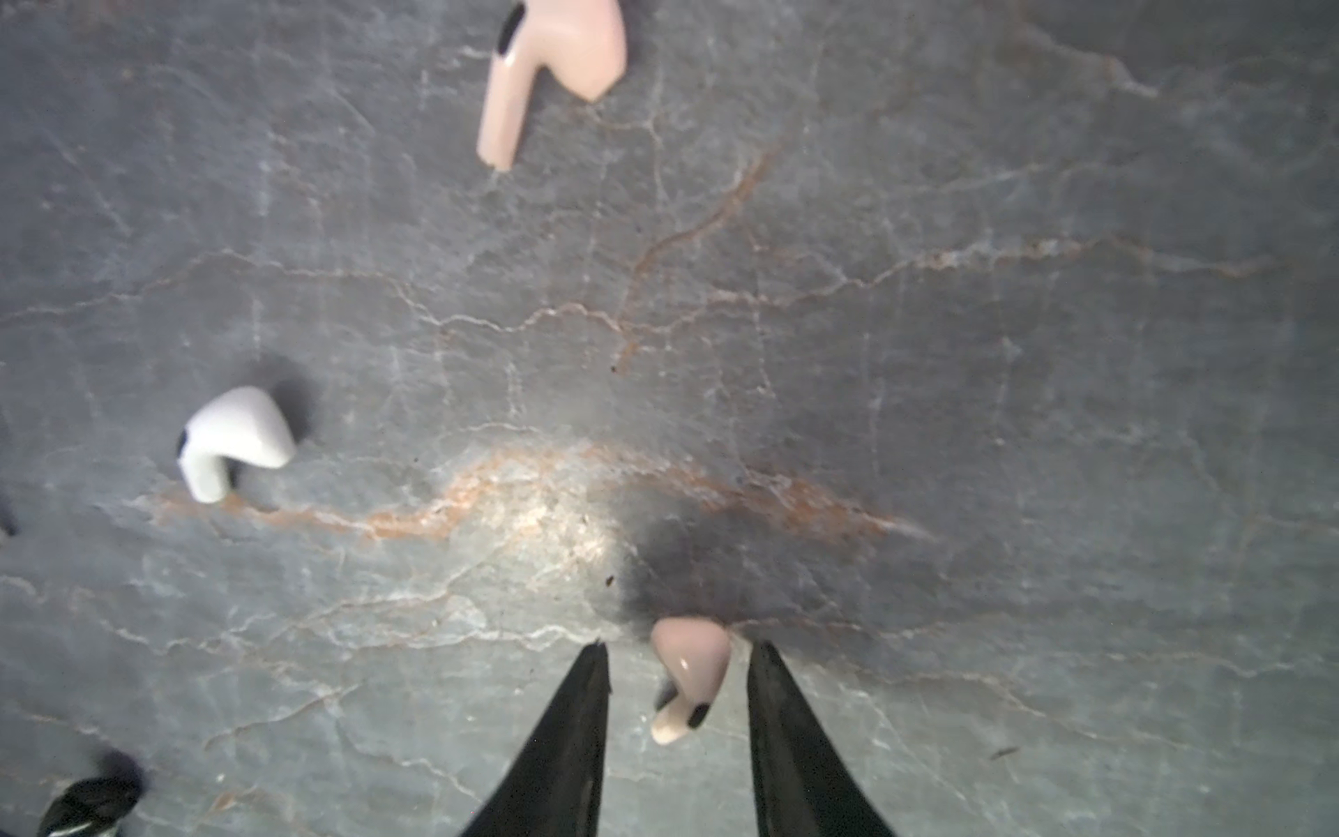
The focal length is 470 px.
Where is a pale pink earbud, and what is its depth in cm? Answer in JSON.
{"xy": [692, 667], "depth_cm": 9.7}
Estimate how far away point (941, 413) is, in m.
0.089
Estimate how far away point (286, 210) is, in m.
0.094
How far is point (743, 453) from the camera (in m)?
0.095
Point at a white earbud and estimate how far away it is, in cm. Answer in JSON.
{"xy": [232, 441], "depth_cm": 9.3}
